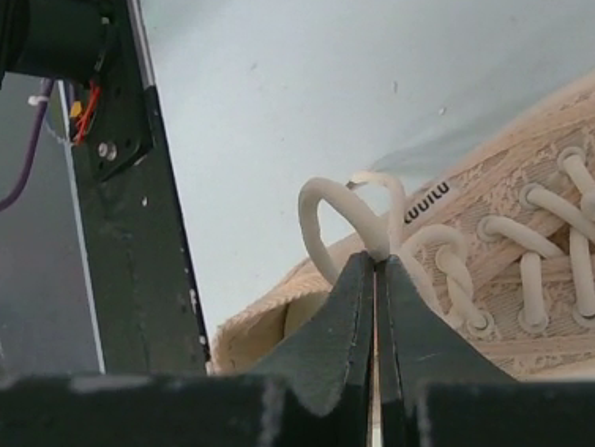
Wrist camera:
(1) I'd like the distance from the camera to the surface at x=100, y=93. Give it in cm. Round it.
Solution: The depth is 46 centimeters.
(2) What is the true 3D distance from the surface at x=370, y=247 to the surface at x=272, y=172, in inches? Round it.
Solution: It comes to 8 inches.
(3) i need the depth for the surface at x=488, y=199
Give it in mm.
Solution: 187 millimeters.
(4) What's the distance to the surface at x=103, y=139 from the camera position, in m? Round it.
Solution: Approximately 0.46 meters.
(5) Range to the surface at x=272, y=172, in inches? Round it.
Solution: The depth is 14 inches.
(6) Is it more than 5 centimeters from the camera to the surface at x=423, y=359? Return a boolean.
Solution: True
